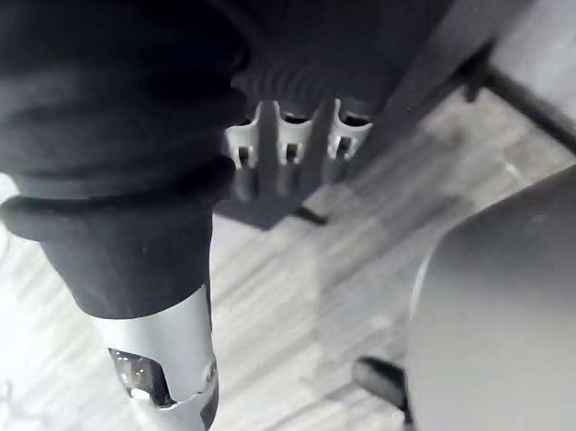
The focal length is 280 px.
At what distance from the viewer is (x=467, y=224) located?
0.501ft

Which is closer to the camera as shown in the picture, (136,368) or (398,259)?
(136,368)

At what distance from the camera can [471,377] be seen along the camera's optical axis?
116 millimetres

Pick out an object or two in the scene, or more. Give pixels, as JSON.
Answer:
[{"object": "dark panel", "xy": [436, 41]}]

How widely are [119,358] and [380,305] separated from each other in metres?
0.593

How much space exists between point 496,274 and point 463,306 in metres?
0.020

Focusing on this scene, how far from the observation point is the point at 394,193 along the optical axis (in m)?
0.622

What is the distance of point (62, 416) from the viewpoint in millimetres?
960

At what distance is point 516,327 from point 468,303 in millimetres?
20

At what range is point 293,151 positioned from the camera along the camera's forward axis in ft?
0.449

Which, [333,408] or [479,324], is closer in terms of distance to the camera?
[479,324]

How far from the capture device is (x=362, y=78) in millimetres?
78

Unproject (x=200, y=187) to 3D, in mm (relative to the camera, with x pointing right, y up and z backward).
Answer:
(-20, 6, -62)

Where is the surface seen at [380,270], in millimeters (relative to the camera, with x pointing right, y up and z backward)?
(201, -121, -601)

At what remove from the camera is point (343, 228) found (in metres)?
0.654

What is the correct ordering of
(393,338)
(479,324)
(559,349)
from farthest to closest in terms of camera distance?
(393,338) → (479,324) → (559,349)

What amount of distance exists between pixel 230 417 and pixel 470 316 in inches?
29.81

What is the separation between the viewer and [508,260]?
0.120 metres
